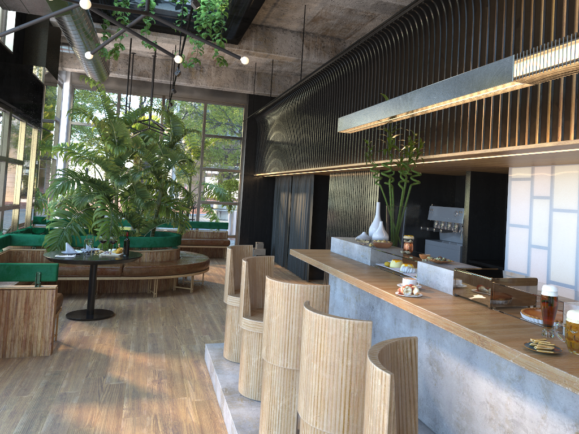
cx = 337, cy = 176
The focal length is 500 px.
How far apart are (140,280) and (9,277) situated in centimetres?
313

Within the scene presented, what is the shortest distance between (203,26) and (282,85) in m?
4.82

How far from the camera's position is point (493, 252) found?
6.18m

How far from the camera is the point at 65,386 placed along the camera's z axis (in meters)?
3.99

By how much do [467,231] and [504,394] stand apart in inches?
138

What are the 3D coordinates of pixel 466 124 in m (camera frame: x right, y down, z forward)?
(1.08, -0.44, 4.22)

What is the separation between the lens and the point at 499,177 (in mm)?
6226

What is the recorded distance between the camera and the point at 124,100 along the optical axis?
11.6m

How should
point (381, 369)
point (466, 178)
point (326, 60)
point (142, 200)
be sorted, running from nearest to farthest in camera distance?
point (381, 369) → point (466, 178) → point (142, 200) → point (326, 60)

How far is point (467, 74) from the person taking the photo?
10.4 feet

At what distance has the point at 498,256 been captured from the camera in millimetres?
6200

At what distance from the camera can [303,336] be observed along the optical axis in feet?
7.44

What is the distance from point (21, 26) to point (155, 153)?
5.27 meters

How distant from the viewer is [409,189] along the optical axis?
467 centimetres

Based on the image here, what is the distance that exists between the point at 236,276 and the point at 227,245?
728 cm

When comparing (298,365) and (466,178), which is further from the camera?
(466,178)

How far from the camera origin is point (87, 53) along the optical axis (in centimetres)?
398

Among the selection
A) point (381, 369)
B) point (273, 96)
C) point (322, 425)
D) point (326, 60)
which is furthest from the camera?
point (273, 96)

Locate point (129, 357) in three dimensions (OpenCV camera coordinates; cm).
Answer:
(-195, 171, 473)

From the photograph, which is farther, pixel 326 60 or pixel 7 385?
pixel 326 60

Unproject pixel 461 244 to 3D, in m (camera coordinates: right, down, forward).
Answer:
(1.60, 0.87, 6.44)

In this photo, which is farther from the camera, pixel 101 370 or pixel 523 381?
pixel 101 370

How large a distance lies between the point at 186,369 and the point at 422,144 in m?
2.94
